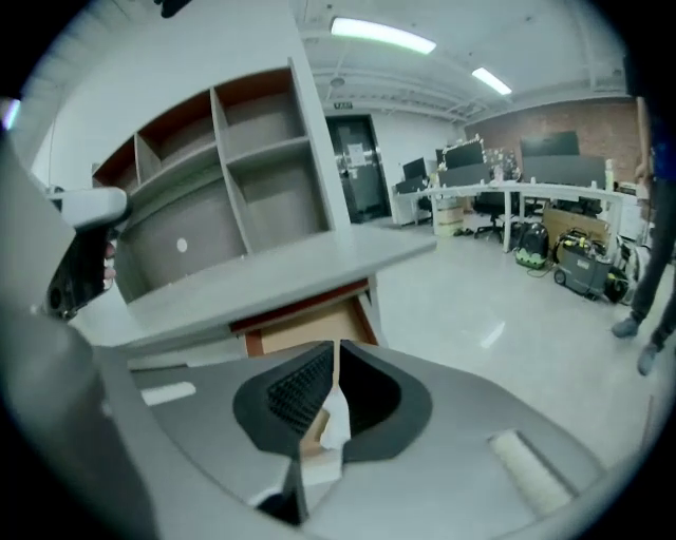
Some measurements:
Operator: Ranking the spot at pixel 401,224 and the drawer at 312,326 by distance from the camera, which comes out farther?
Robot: the spot at pixel 401,224
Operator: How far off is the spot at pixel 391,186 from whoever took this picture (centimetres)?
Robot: 306.4 centimetres
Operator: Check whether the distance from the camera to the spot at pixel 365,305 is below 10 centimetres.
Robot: nope
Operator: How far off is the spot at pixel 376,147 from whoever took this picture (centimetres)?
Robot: 278.3 centimetres
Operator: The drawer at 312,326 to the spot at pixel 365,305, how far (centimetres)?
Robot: 10.6 centimetres
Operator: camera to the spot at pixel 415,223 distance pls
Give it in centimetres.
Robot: 333.7 centimetres
